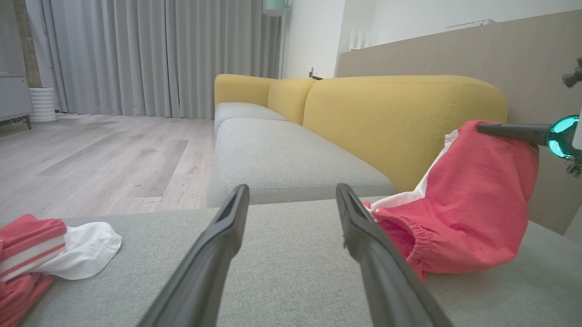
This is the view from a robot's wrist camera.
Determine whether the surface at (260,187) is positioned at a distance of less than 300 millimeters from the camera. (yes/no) no
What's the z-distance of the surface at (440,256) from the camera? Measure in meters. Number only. 0.224
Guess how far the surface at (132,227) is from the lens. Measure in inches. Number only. 12.1
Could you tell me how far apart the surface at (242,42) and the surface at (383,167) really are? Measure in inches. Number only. 126.2
